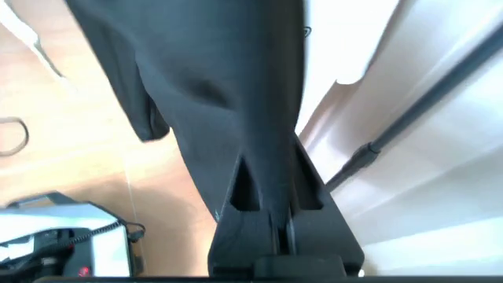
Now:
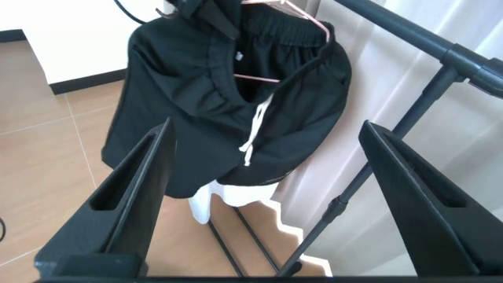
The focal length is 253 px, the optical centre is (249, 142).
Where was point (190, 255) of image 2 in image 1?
[198, 192]
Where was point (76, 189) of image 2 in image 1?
[95, 109]
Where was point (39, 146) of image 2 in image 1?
[64, 62]
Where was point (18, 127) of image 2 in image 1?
[46, 41]
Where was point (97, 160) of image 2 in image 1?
hidden
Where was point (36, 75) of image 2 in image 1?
out of view
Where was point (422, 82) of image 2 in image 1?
out of view
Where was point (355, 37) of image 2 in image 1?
out of view
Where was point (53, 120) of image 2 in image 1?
[79, 38]
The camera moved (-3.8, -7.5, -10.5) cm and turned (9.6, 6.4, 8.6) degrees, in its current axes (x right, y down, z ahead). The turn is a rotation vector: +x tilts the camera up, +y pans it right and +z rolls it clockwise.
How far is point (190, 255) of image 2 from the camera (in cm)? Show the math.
In image 1: (198, 192)
Lens distortion: small
Without the rotation = (198, 192) rotated by (-9.6, -6.4, -8.6) degrees = (176, 250)
Parallax in x = 176 − 190 = -14 px
Pixels from centre = 176 − 249 = -73 px
Depth = (focal length × move right − pixels from centre × move ahead) / parallax = (253 × (-3.8) − (-73) × (-10.5)) / (-14) = (-961.4 − 766.5) / (-14) = -1727.9 / (-14) = 123.4 cm
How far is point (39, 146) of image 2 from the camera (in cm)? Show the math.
In image 1: (64, 62)
Lens distortion: small
Without the rotation = (64, 62) rotated by (-9.6, -6.4, -8.6) degrees = (16, 133)
Parallax in x = 16 − 39 = -23 px
Pixels from centre = 16 − 249 = -233 px
Depth = (focal length × move right − pixels from centre × move ahead) / parallax = (253 × (-3.8) − (-233) × (-10.5)) / (-23) = (-961.4 − 2446.5) / (-23) = -3407.9 / (-23) = 148.2 cm
